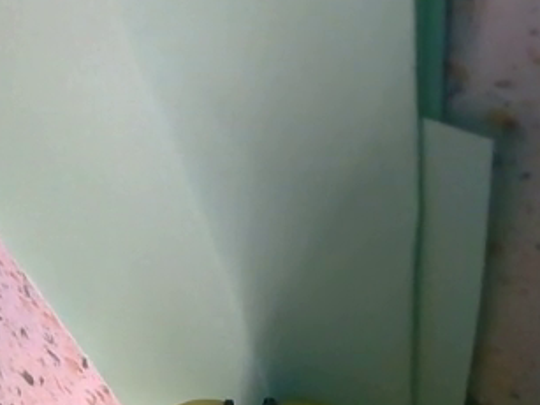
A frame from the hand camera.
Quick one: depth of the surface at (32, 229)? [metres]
0.118 metres
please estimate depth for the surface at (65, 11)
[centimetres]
9.2 centimetres
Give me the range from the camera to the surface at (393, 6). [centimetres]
6.3 centimetres
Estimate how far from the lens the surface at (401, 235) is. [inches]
2.8 inches
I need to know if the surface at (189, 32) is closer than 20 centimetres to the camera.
yes
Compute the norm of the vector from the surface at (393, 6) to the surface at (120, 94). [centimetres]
4.2 centimetres
